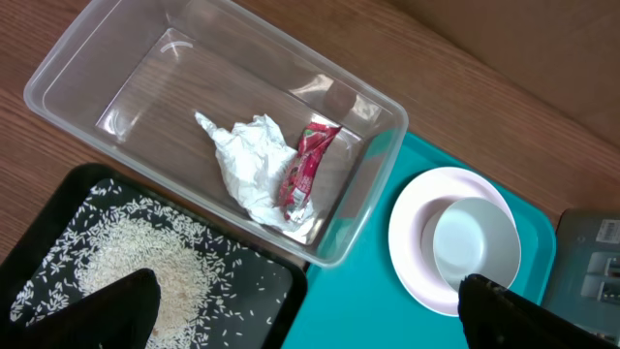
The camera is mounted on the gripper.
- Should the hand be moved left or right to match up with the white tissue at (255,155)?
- Left.
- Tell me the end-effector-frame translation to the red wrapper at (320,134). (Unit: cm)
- Right 1cm, down 5cm, forward 30cm.
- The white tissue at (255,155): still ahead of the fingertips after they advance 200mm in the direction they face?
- Yes.
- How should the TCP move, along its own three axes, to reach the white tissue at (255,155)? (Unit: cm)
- Left 6cm, down 6cm, forward 25cm.
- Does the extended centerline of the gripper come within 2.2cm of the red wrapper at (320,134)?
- No.
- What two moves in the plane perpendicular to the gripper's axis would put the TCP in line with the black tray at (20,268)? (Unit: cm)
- Left 29cm, down 15cm.
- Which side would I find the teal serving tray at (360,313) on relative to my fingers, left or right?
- Right.
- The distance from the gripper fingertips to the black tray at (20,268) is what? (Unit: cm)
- 37cm.
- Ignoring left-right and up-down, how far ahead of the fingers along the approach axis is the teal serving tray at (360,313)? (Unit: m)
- 0.20m.
